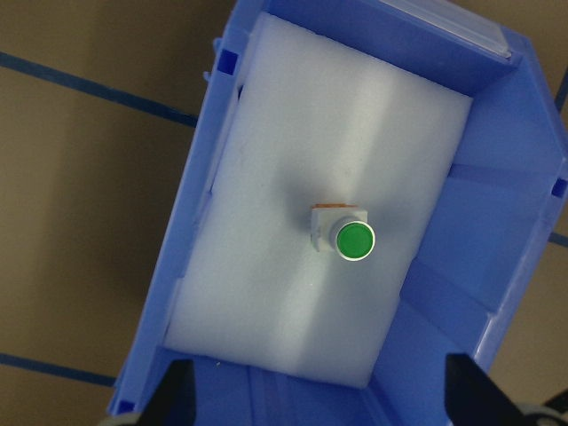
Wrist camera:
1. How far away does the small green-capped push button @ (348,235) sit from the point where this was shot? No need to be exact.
13 in
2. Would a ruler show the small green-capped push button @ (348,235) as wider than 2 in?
no
